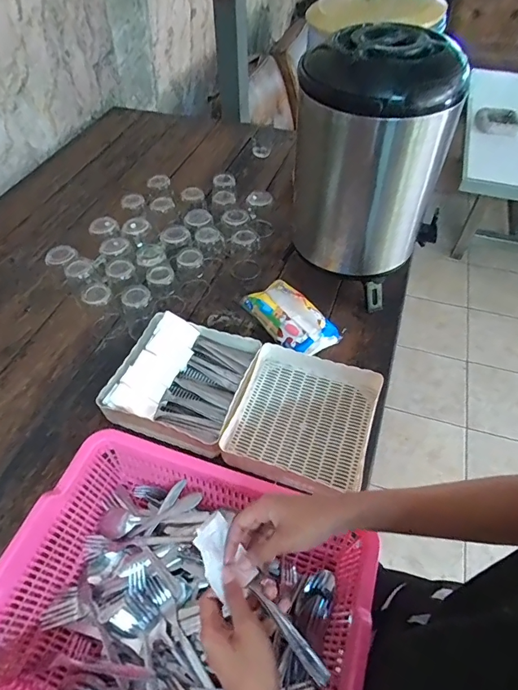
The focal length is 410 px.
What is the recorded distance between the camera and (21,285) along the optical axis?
0.897 metres

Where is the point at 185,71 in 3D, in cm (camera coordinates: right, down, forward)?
(-32.0, -119.6, 181.4)

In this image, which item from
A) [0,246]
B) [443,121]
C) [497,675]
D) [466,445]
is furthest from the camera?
[466,445]

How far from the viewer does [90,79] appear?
132.0 centimetres

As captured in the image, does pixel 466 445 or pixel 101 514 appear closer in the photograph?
pixel 101 514

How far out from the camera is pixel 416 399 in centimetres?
153.3

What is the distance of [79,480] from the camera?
0.537 metres

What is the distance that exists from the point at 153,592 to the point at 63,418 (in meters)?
0.325

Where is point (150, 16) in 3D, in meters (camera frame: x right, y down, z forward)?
(-0.380, -1.152, 1.451)

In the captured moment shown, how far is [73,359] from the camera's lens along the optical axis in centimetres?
76.6

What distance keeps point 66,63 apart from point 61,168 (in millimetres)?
292

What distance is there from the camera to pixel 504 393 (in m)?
1.495

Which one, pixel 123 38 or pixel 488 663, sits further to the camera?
pixel 123 38

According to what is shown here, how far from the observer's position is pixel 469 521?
1.315ft

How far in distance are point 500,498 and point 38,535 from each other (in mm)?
511

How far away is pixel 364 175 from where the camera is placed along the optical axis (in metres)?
0.659

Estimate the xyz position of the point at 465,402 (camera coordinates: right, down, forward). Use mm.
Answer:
(735, 206, 1474)

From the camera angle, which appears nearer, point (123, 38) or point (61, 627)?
point (61, 627)

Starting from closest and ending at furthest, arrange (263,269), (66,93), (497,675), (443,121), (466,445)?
(497,675)
(443,121)
(263,269)
(66,93)
(466,445)

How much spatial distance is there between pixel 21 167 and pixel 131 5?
0.662 metres

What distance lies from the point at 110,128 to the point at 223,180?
647mm

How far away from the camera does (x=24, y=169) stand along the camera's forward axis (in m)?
1.190

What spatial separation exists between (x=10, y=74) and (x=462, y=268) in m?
1.781
